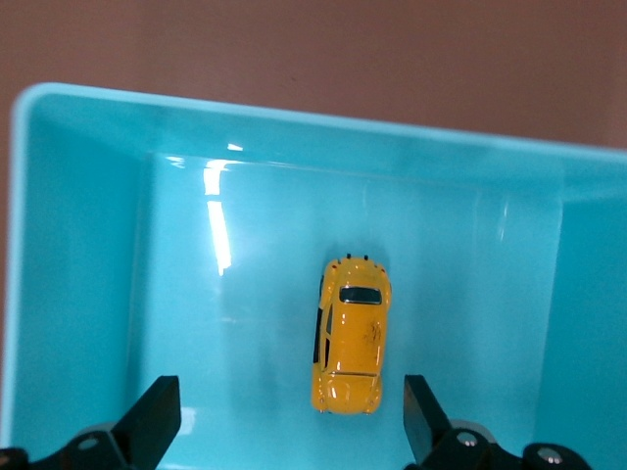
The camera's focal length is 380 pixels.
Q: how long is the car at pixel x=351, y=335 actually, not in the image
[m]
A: Approximately 0.091 meters
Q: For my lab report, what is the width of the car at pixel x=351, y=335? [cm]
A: Approximately 4.0 centimeters
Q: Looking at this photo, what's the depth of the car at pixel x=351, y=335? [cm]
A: Approximately 21.5 centimeters
